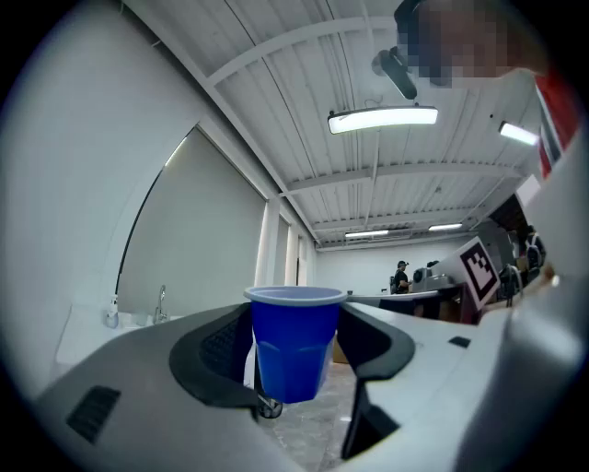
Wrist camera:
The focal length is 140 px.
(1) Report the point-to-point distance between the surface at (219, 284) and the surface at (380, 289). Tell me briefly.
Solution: Looks like 4.39 metres.
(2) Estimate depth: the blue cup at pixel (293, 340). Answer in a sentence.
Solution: I'd say 0.06 metres.
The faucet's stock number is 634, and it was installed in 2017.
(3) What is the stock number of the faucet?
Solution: The faucet's stock number is 634.
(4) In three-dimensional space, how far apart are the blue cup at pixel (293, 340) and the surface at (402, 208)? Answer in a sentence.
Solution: My estimate is 3.93 metres.
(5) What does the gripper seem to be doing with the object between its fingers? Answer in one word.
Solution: Grasping
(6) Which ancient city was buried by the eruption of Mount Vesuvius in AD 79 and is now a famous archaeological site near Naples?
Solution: The city was Pompeii.
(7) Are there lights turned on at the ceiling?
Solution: Yes, several ceiling lights are on.
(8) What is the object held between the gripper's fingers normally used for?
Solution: It is normally used for holding drinks.
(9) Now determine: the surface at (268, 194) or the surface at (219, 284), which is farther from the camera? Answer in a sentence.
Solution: That would be the surface at (268, 194).
